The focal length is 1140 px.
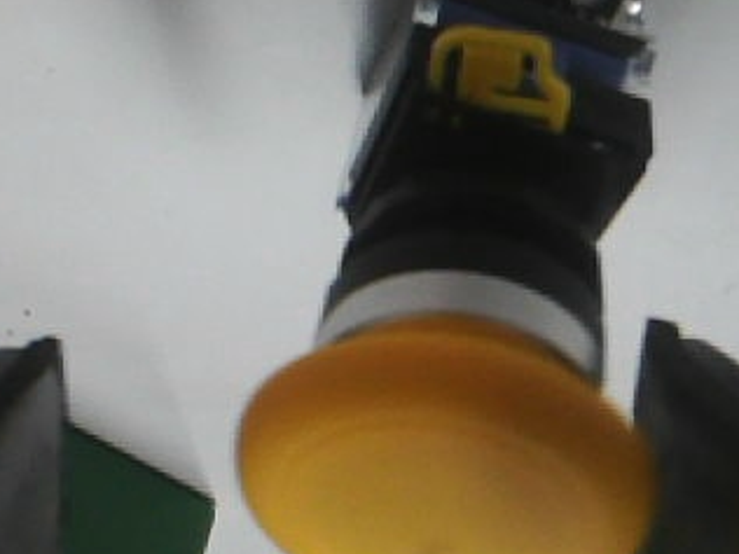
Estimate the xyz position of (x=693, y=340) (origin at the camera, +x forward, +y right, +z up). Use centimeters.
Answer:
(11.8, 3.2, -0.6)

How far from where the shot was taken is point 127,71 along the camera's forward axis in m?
0.17

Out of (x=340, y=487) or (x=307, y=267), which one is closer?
(x=340, y=487)

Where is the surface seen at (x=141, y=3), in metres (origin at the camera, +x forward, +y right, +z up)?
(0.159, -0.032, 0.039)

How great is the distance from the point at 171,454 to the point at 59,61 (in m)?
0.10

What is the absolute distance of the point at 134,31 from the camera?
0.533 feet

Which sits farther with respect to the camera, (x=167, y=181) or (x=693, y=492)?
(x=167, y=181)

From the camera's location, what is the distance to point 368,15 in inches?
6.06

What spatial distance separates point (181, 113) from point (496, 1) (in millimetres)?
61

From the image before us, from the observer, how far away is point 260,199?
18.2 centimetres

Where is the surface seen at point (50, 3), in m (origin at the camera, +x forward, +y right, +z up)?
(0.161, -0.046, 0.039)

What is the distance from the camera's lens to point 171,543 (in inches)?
9.29

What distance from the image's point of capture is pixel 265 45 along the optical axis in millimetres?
161

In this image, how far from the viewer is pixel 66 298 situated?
0.682ft

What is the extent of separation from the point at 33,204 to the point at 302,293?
0.05 metres

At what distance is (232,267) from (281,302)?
11 millimetres

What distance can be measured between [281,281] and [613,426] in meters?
0.11

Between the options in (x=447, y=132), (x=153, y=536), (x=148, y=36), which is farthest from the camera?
(x=153, y=536)

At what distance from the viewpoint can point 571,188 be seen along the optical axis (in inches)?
4.88

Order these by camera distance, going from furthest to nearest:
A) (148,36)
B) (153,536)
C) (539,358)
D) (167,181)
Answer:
(153,536) → (167,181) → (148,36) → (539,358)

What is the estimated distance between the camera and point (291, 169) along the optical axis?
0.580 feet

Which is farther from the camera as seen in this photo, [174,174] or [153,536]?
[153,536]
